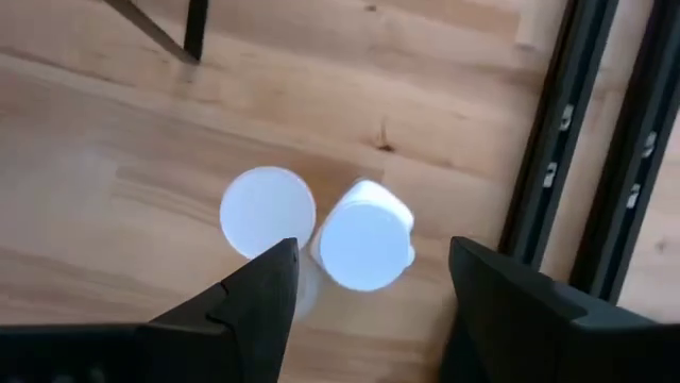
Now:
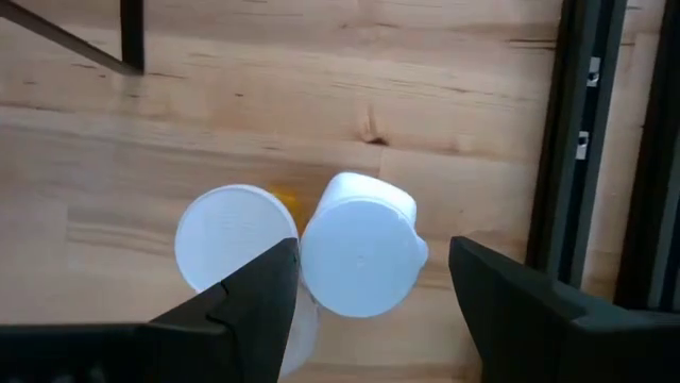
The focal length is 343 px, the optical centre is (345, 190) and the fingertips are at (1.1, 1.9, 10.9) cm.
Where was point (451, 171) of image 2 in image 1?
[443, 181]
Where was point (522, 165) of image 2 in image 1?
[500, 184]
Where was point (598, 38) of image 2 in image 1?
[574, 90]
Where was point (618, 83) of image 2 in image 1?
[585, 130]
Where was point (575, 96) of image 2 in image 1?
[550, 134]
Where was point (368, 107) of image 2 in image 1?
[381, 119]
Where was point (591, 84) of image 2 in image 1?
[563, 128]
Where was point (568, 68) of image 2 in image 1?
[548, 113]
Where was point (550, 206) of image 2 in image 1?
[518, 223]
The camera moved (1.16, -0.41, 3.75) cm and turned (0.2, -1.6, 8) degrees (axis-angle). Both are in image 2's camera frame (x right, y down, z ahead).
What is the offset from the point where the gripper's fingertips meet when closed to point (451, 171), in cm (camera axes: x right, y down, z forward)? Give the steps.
Match in image 1: (443, 181)
Lens distortion: small
Without the rotation = (443, 181) rotated by (-0.2, 1.6, -8) degrees = (451, 168)
Parallax in y = 168 - 171 = -3 px, too small to triangulate
Estimated depth ~ 18.7 cm
Right of the camera = (x - centre x) * depth / focal length = (451 - 345) * 18.7 / 343 = 5.8 cm
Down from the camera = (y - centre y) * depth / focal length = (171 - 190) * 18.7 / 343 = -1.0 cm
From the fingertips = (right, down, depth) - fingertips = (5.8, -1.0, 18.7) - (1.1, 1.9, 10.9) = (4.7, -2.9, 7.8) cm
Between the fingers? no
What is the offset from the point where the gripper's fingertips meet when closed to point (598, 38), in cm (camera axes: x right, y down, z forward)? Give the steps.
Match in image 1: (574, 90)
Lens distortion: small
Without the rotation = (574, 90) rotated by (-0.2, 1.6, -8) degrees = (571, 57)
Parallax in x = 571 - 598 = -27 px
Pixels from centre = 571 - 345 = 226 px
Depth = (focal length * move right - pixels from centre * move ahead) / parallax = (343 * 1.16 - 226 * 3.75) / (-27) = (397.88 - 847.5) / (-27) = -449.62 / (-27) = 16.7 cm
Right of the camera ~ 12.5 cm
Down from the camera ~ -7.5 cm
From the fingertips = (right, down, depth) - fingertips = (12.5, -7.5, 16.7) - (1.1, 1.9, 10.9) = (11.4, -9.4, 5.8) cm
Between the fingers? no
